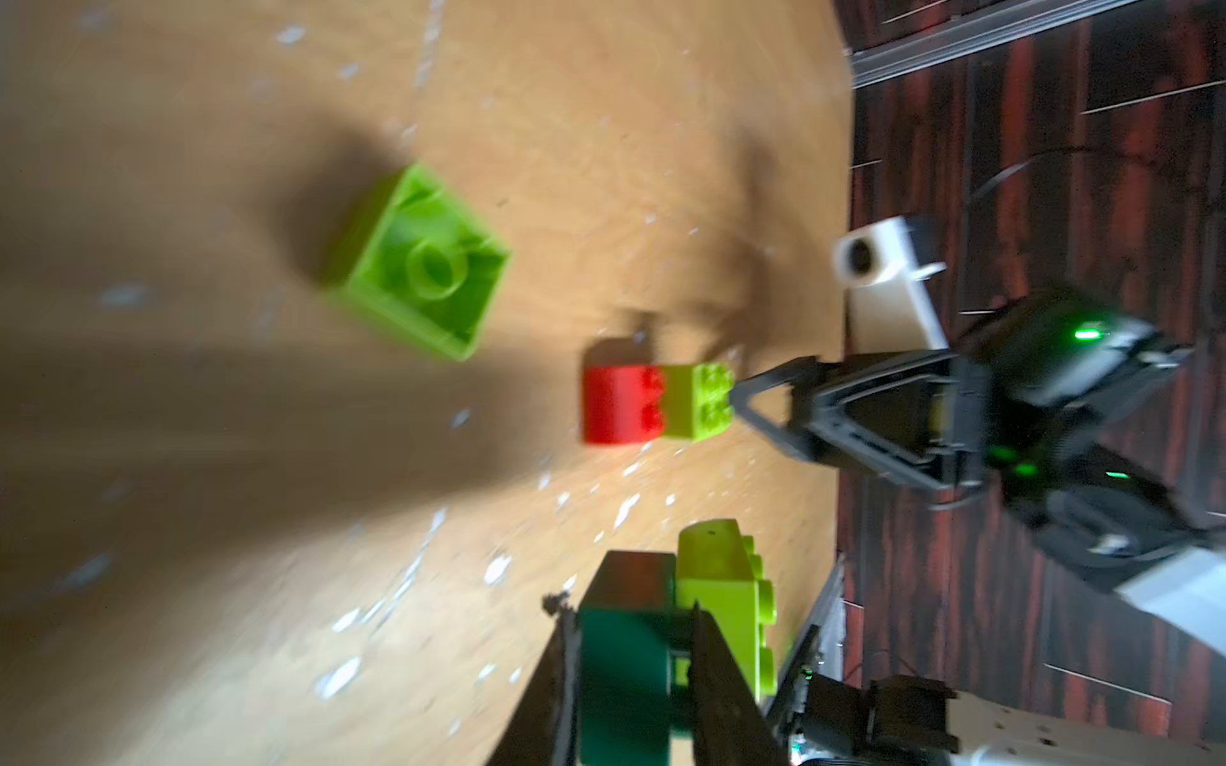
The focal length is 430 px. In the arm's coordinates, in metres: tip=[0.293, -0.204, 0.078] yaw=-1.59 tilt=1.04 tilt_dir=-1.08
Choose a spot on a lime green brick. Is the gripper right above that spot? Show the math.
Lime green brick: pixel (696, 405)
Spot straight below the gripper: (440, 555)
Gap right in the image ≈ 0.095 m
Gap up in the image ≈ 0.040 m
Image right, in the arm's axes = (cos(yaw), sin(yaw)) = (cos(-1.59), sin(-1.59)) = (-0.019, -1.000)
Image up, in the arm's axes = (-sin(yaw), cos(yaw)) = (1.000, -0.019)
Move = gap right · image right + gap up · image up = 0.095 · (-0.019, -1.000) + 0.040 · (1.000, -0.019) = (0.038, -0.096) m
Goal = tip + move = (0.293, -0.204) + (0.038, -0.096) = (0.331, -0.300) m
Length of the move = √(0.038² + (-0.096)²) = 0.103 m
Lined up (within 0.02 m)? 0.103 ≥ 0.02, so no
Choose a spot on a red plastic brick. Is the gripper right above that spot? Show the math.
Red plastic brick: pixel (623, 416)
Spot straight below the gripper: (440, 555)
Gap right in the image ≈ 0.071 m
Gap up in the image ≈ 0.036 m
Image right, in the arm's axes = (cos(yaw), sin(yaw)) = (cos(-1.59), sin(-1.59)) = (-0.019, -1.000)
Image up, in the arm's axes = (-sin(yaw), cos(yaw)) = (1.000, -0.019)
Move = gap right · image right + gap up · image up = 0.071 · (-0.019, -1.000) + 0.036 · (1.000, -0.019) = (0.035, -0.072) m
Goal = tip + move = (0.293, -0.204) + (0.035, -0.072) = (0.328, -0.276) m
Length of the move = √(0.035² + (-0.072)²) = 0.080 m
Lined up (within 0.02 m)? 0.080 ≥ 0.02, so no
